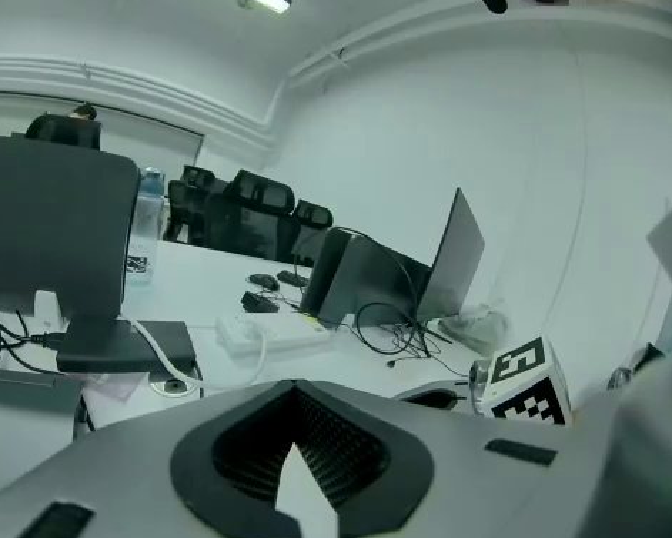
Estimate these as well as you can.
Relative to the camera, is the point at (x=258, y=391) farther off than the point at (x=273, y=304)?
No.
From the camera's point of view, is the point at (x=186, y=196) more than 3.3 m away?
No.
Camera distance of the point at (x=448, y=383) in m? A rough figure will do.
0.24 m.
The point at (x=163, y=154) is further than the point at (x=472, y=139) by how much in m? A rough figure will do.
0.93 m.
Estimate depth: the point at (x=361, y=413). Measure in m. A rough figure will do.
0.07 m.
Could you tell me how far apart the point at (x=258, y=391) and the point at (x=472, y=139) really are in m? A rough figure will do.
1.77 m.
